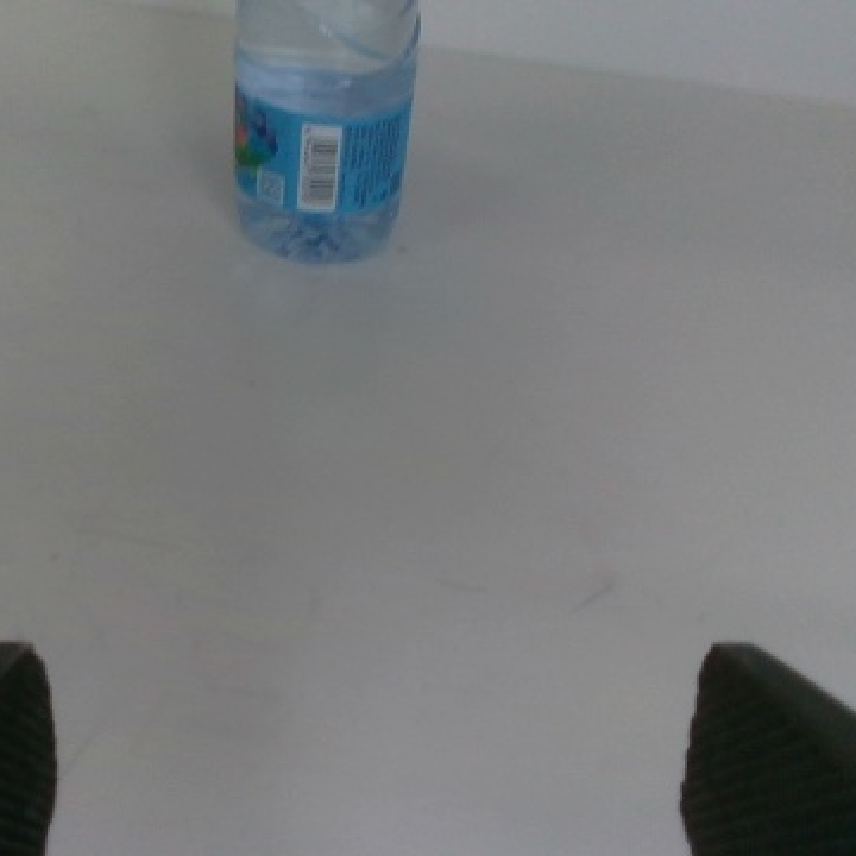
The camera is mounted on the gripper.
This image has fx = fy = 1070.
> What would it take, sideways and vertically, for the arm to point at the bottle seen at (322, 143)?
left 0.008 m, then up 0.034 m
